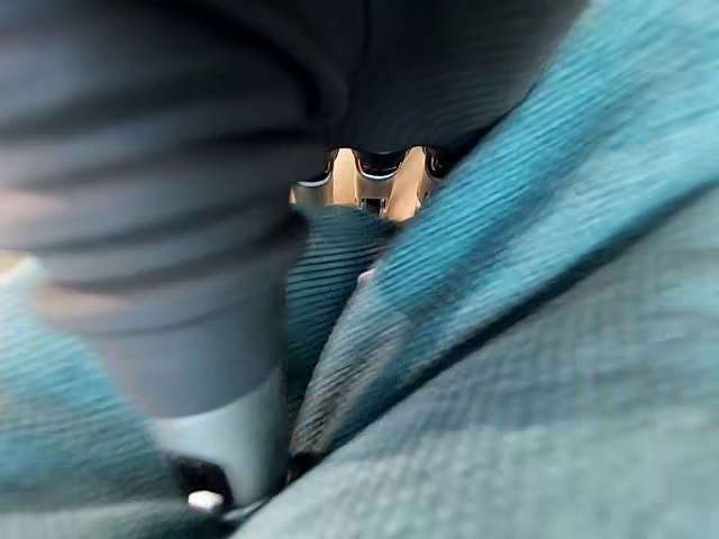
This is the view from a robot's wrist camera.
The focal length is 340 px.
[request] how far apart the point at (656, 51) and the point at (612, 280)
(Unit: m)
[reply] 0.056 metres.
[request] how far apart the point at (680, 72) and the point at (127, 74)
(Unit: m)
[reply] 0.107 metres.
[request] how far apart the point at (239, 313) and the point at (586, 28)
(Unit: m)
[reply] 0.100 metres.
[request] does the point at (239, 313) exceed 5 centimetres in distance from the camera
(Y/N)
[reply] Y.
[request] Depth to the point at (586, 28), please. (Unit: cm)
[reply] 7.7 centimetres.
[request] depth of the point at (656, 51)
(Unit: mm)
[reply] 75 millimetres.
